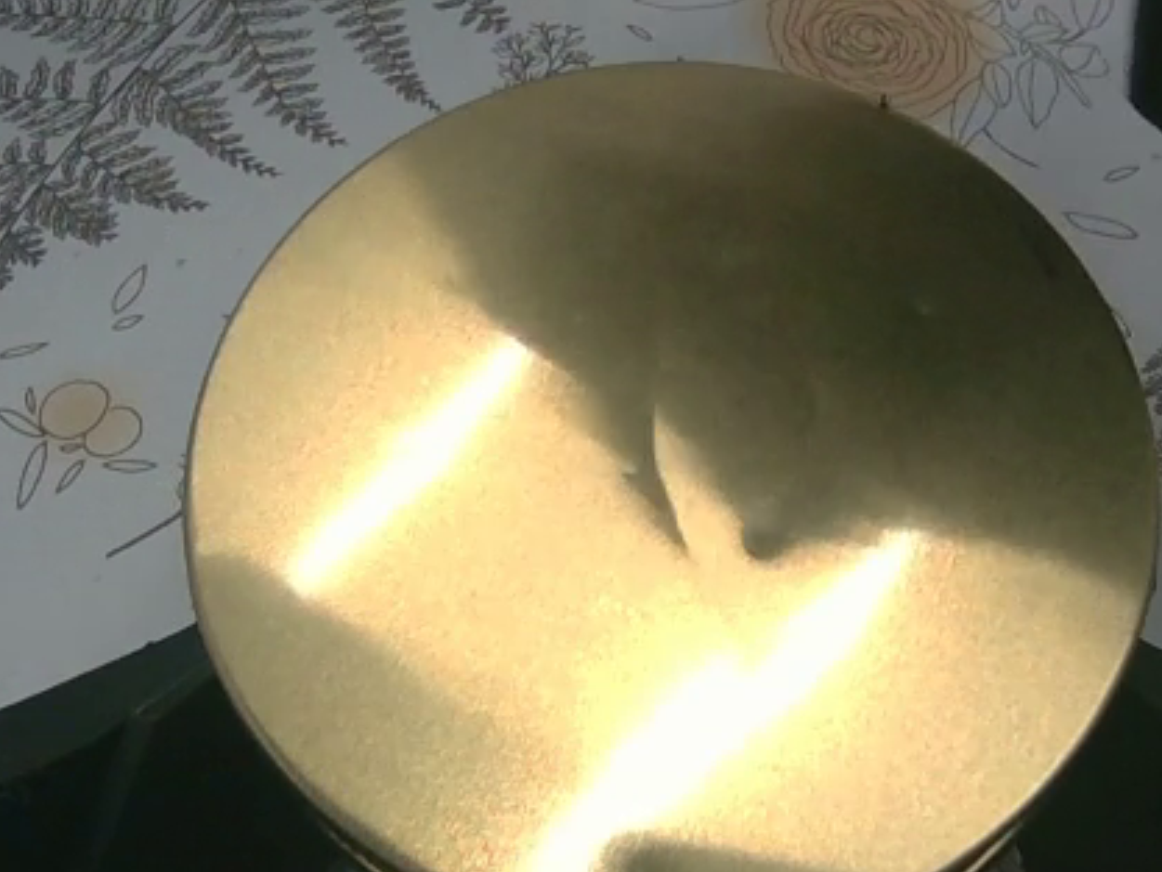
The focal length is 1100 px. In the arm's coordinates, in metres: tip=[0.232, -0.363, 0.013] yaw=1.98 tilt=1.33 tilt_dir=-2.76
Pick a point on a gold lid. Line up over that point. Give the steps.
Gold lid: at (672, 508)
Spot straight below the gripper: (667, 579)
Offset right in the picture ~ -0.004 m
Offset up in the picture ~ -0.015 m (measured parallel to the ground, though from here the point appears above the landing spot)
Picture right, in the arm's axes = (cos(yaw), sin(yaw)) = (cos(1.98), sin(1.98)) = (-0.398, 0.917)
Picture up, in the arm's axes = (-sin(yaw), cos(yaw)) = (-0.917, -0.398)
Move = offset right * picture right + offset up * picture up = -0.004 * (-0.398, 0.917) + (-0.015) * (-0.917, -0.398) = (0.015, 0.002) m
Goal = tip + move = (0.232, -0.363) + (0.015, 0.002) = (0.247, -0.361) m
Distance to move = sqrt(0.015**2 + 0.002**2) = 0.015 m
Lined up already (within 0.02 m)? 0.015 < 0.02, so yes
